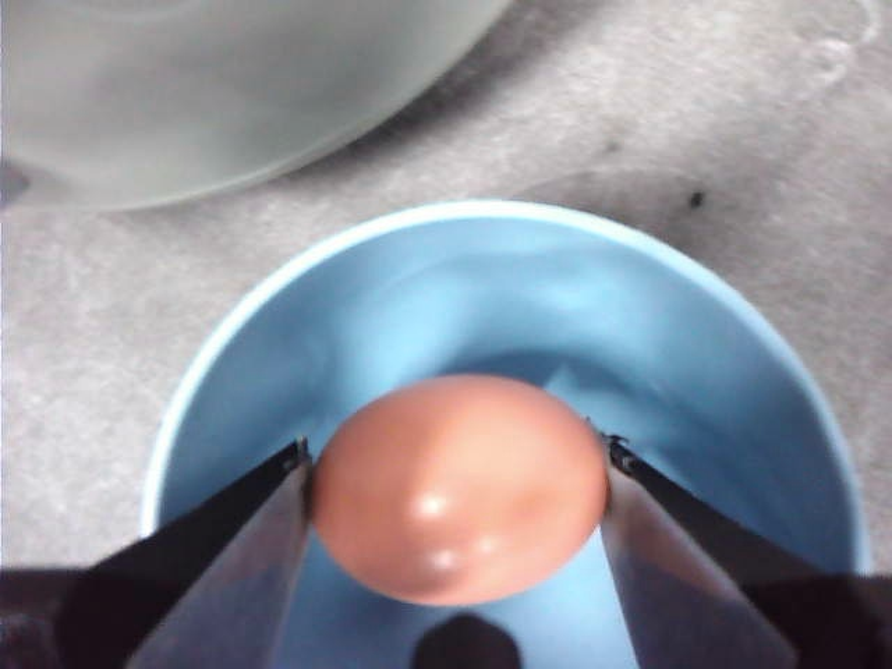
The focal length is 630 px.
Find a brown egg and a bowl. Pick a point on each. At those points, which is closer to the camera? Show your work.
Brown egg: at (460, 487), depth: about 10.3 cm
Bowl: at (555, 298), depth: about 12.6 cm
Comparison: 10.3 < 12.6
Closer: brown egg
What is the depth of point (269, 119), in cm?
11.0
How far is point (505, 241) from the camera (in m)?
0.109
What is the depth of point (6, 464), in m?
0.176
